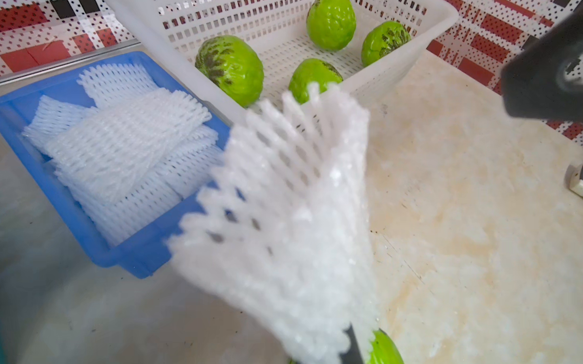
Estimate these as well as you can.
From this vantage point, how far off is the spot at 493,120?
approximately 37.1 cm

What is the distance between the spot at 18,106 and the spot at 493,120, measured point to point?
approximately 55.9 cm

Give me the depth of the spot at 90,325.
approximately 22.2 cm

Could you estimate how far the spot at 427,63 is from the camera?
approximately 44.6 cm

